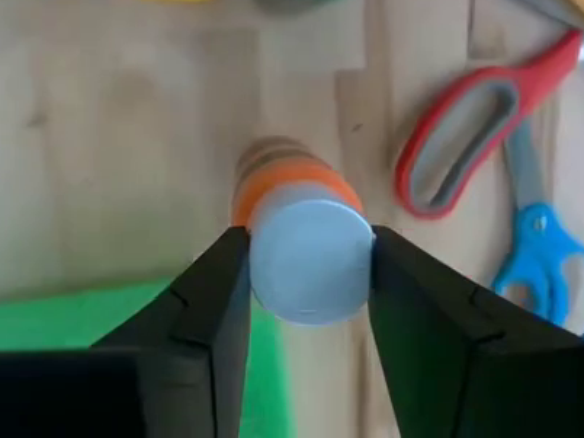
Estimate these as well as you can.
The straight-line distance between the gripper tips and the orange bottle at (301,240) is 0.015 m.
